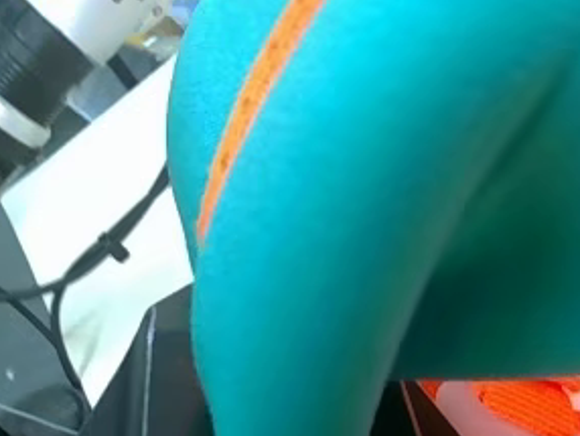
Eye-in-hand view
From this vantage point, how far off is the surface at (528, 242) (centimeters)? 6.3
Do you think the surface at (574, 353) or the surface at (65, 33) is closer to the camera? surface at (574, 353)
What's nearer the camera in this picture, the surface at (173, 301) or the surface at (201, 297)? surface at (201, 297)
The surface at (201, 297) to the surface at (376, 343), how far (centimeters)? 1.3
Give me the direct distance from the surface at (574, 353) to the surface at (173, 301). Answer in centimeters. 3.7
